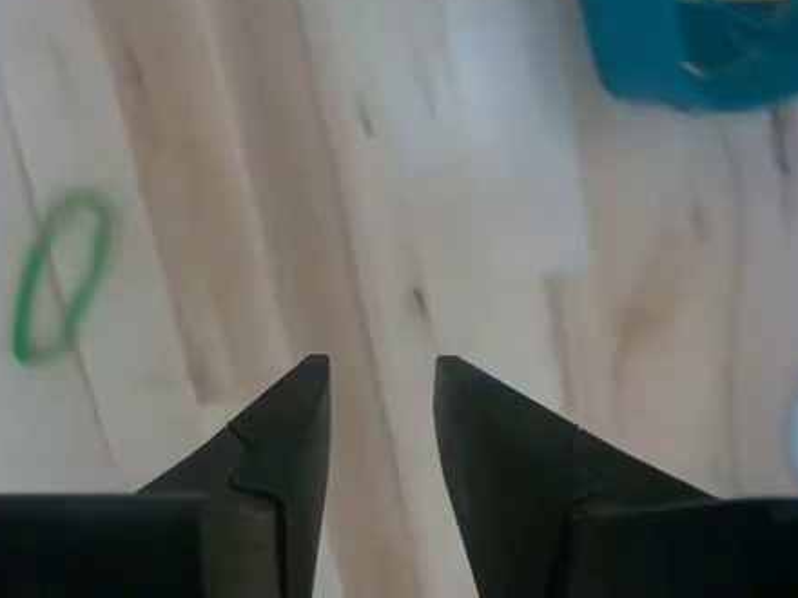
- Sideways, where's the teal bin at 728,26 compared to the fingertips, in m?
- Right: 0.143 m.
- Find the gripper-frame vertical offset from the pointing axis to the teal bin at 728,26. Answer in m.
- Up: 0.067 m.
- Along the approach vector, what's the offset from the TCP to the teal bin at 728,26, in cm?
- 14.7 cm.
